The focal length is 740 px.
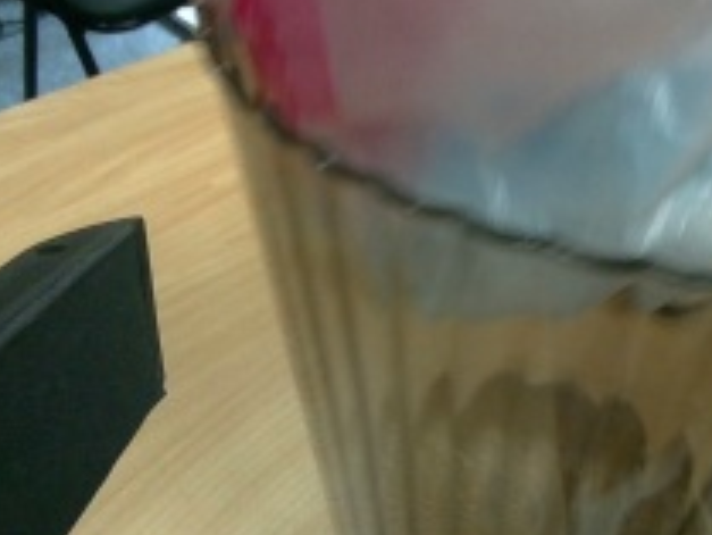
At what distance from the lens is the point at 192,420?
386 mm

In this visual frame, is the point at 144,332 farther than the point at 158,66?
No

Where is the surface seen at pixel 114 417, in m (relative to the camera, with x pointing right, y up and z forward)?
(-0.025, -0.016, 0.082)

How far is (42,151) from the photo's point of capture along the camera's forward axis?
1.842 ft

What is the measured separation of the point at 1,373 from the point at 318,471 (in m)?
0.31

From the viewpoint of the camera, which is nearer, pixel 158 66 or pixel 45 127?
pixel 45 127

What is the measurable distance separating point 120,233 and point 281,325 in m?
0.35

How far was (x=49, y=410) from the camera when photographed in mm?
72

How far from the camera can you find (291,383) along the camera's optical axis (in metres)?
0.40

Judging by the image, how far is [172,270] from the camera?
465 mm

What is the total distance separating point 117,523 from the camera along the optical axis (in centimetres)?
34.9

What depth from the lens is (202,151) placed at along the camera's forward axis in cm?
55.3

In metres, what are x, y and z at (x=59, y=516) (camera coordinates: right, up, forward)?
(-0.027, -0.023, 0.074)

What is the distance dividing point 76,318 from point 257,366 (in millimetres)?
336

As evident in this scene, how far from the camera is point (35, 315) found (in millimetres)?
69

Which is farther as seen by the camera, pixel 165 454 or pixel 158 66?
pixel 158 66

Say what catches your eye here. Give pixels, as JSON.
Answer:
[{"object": "bin", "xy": [543, 379]}]

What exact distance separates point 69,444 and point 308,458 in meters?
0.30
